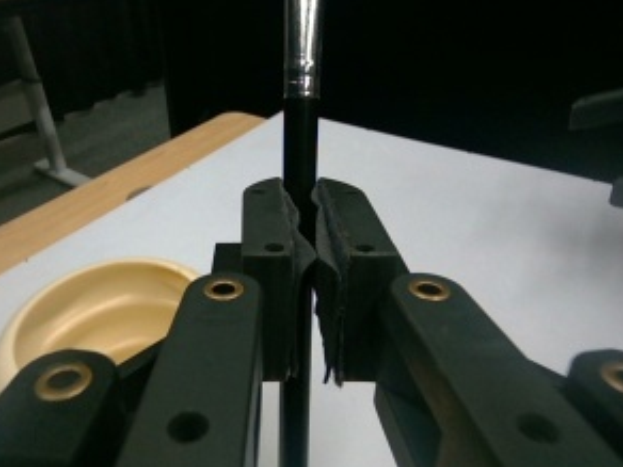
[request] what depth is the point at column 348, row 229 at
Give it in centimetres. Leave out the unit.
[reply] 9.1
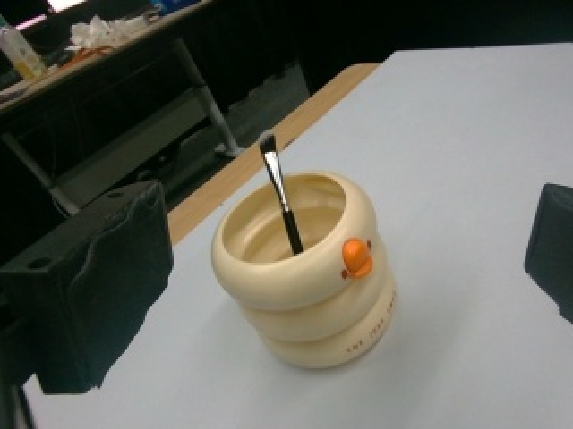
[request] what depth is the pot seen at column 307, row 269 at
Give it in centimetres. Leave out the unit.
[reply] 19.7
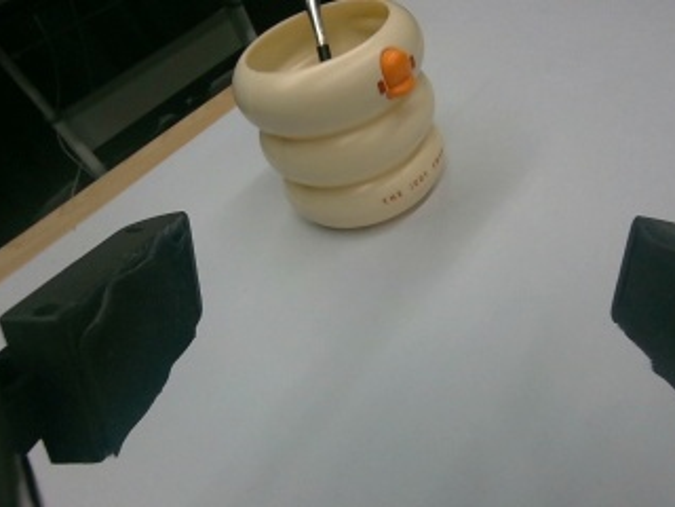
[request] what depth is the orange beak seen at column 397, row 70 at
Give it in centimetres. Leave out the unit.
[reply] 20.6
